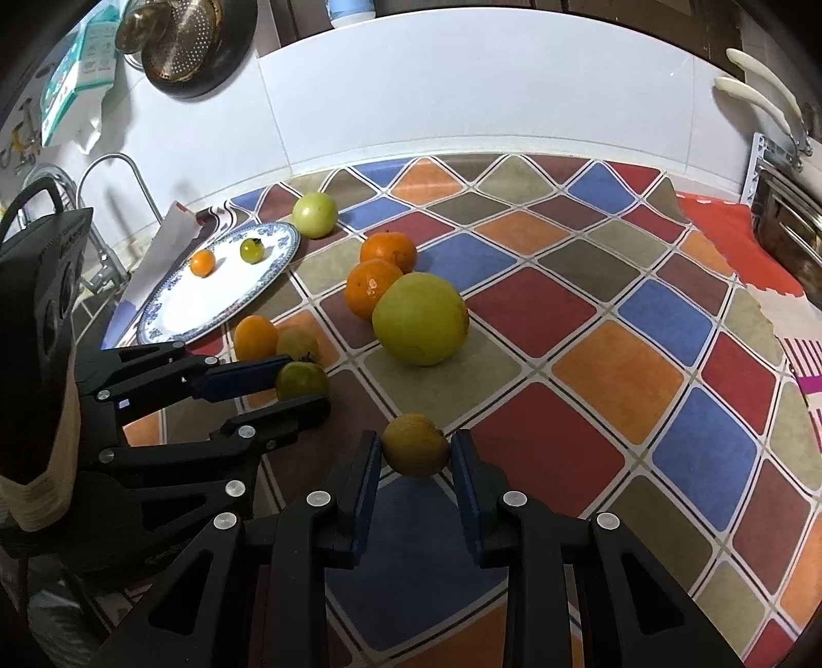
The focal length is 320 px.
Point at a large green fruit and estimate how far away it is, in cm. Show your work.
Position in the image: (421, 316)
Edges: (389, 287), (454, 352)
Apparent size = √((454 − 389)² + (352 − 287)²) = 92 px
Physical size ≈ 4.7 cm
Depth = focal length × physical size ÷ apparent size = 320 × 4.7 ÷ 92 = 16.3 cm
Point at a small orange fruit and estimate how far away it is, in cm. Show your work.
Position in the image: (369, 279)
Edges: (350, 309), (386, 260)
Apparent size = √((386 − 350)² + (309 − 260)²) = 61 px
Physical size ≈ 3.8 cm
Depth = focal length × physical size ÷ apparent size = 320 × 3.8 ÷ 61 = 19.9 cm
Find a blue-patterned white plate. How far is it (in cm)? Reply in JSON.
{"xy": [184, 307], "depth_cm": 27.9}
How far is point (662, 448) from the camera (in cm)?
12.1
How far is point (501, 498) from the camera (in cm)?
7.5
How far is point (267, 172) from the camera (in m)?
0.39
